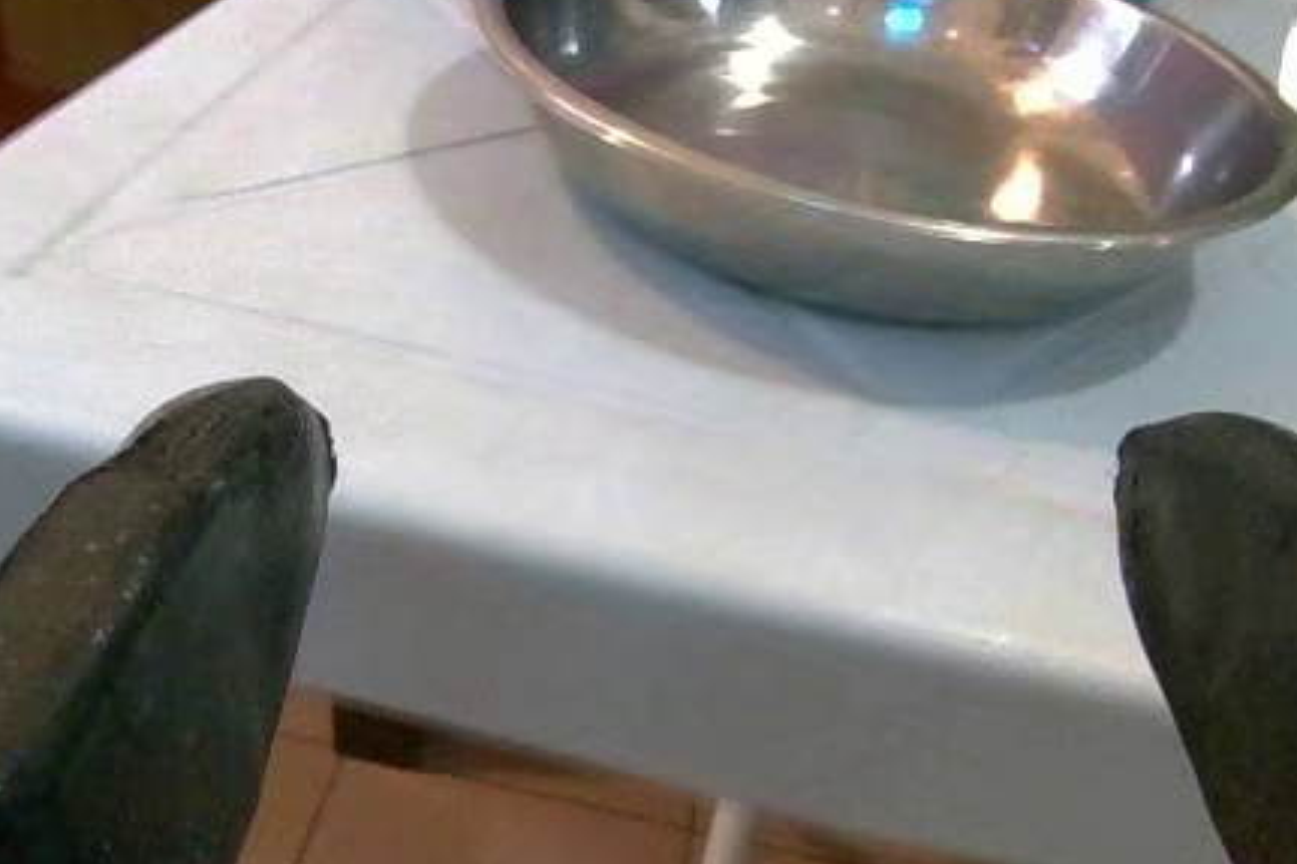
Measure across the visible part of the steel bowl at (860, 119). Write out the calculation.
True size ≈ 14.4 cm
Edges: (486, 44), (1283, 204)
Size in pixels = √((1283 − 486)² + (204 − 44)²) = 813 px
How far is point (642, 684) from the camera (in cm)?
16.9
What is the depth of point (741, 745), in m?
0.171
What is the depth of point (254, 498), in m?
0.083
